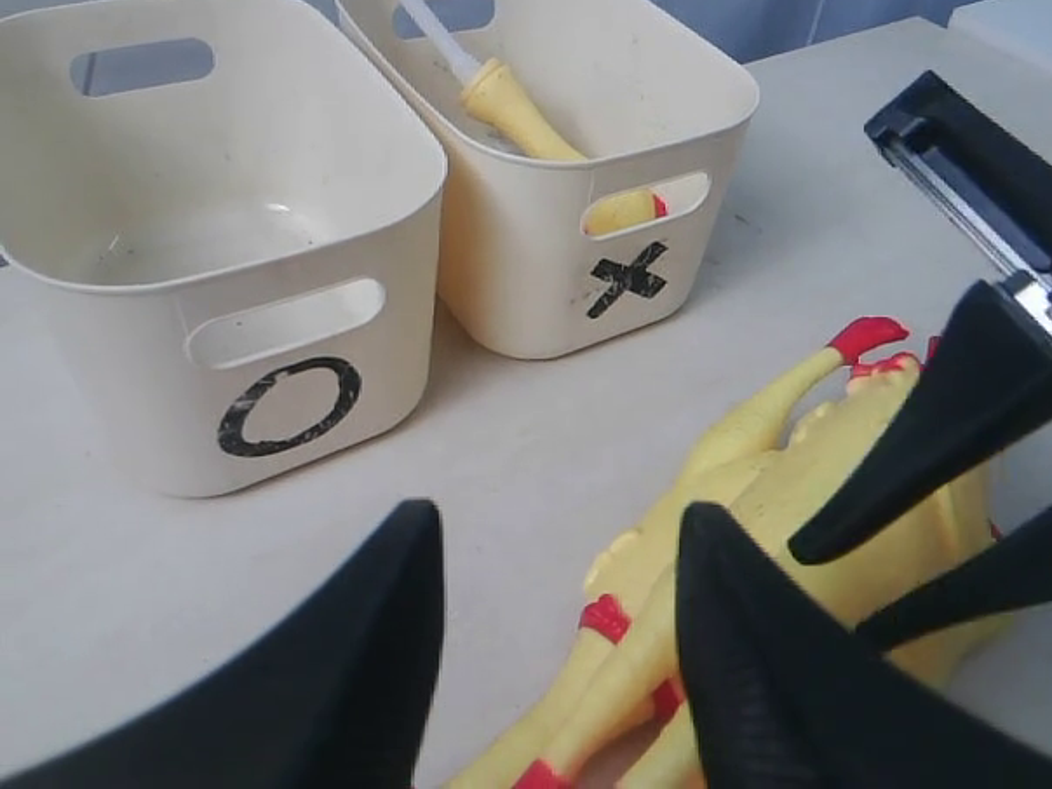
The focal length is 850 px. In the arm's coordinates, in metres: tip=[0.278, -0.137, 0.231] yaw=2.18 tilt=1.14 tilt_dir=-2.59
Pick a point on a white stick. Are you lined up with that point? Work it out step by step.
White stick: at (514, 112)
Spot straight below the gripper: below the picture
Offset right in the picture ≈ -0.006 m
Offset up in the picture ≈ 0.404 m
Picture right, in the arm's axes = (cos(yaw), sin(yaw)) = (cos(2.18), sin(2.18)) = (-0.572, 0.820)
Picture up, in the arm's axes = (-sin(yaw), cos(yaw)) = (-0.820, -0.572)
Move = offset right × picture right + offset up × picture up = -0.006 × (-0.572, 0.820) + 0.404 × (-0.820, -0.572) = (-0.328, -0.236) m
New position = tip + move = (0.278, -0.137) + (-0.328, -0.236) = (-0.050, -0.373) m
Length of the move = √((-0.328)² + (-0.236)²) = 0.404 m
Lined up (within 0.02 m)? 0.404 ≥ 0.02, so no
